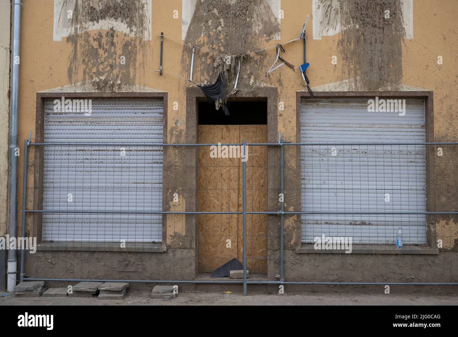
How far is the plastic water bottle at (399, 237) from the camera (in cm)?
748.4
